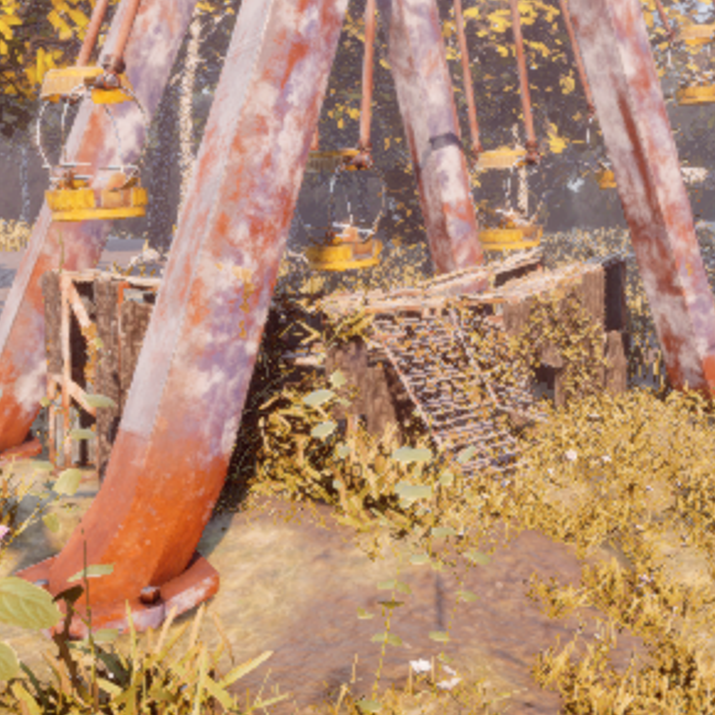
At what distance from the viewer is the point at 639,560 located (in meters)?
12.4

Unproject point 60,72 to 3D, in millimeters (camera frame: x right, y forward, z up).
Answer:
(-5084, 13578, 4970)

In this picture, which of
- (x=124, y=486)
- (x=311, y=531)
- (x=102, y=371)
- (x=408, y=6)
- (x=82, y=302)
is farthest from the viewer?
(x=408, y=6)

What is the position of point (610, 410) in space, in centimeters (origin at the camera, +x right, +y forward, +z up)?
(647, 1986, -127)

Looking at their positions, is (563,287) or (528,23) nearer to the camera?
(563,287)

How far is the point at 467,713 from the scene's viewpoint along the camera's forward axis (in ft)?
26.5

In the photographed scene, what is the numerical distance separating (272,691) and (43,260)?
12.3 m

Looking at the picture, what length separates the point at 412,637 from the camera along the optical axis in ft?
32.2

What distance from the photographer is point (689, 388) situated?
19872 millimetres

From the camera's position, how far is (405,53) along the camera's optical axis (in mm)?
22137

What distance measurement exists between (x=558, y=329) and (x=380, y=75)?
3342cm

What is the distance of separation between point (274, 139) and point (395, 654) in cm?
713

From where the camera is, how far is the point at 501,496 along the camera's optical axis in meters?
13.3

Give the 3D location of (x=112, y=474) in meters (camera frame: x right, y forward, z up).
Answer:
(-3.36, 11.61, -1.55)

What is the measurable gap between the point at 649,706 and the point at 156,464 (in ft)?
21.6

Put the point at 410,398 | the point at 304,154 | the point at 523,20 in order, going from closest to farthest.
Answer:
1. the point at 304,154
2. the point at 410,398
3. the point at 523,20

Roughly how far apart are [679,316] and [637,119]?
5.02 meters

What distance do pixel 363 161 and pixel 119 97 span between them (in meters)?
4.98

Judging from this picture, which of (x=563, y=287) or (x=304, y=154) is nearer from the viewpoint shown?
(x=304, y=154)

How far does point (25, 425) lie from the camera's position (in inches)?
709

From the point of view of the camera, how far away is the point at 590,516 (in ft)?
43.7

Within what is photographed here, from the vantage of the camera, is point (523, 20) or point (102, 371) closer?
point (102, 371)

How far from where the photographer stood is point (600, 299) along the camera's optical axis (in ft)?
67.7
